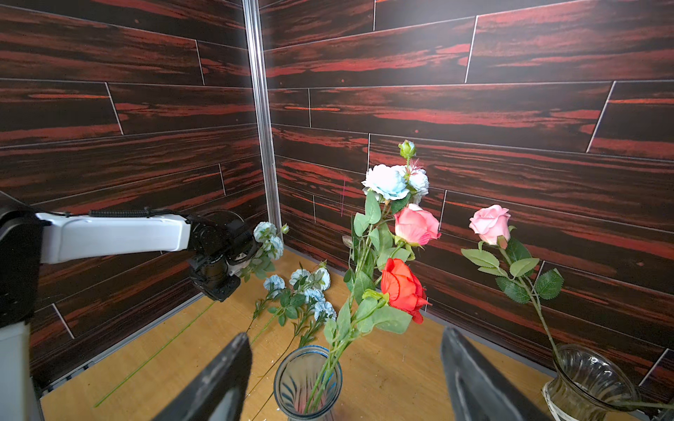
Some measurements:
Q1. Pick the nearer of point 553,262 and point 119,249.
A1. Point 119,249 is nearer.

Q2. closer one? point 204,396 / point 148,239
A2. It's point 204,396.

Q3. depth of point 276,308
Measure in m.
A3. Maybe 0.727 m.

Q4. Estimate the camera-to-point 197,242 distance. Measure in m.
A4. Roughly 0.471 m.

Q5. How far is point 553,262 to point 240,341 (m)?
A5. Around 0.660 m.

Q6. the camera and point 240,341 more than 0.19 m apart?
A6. no

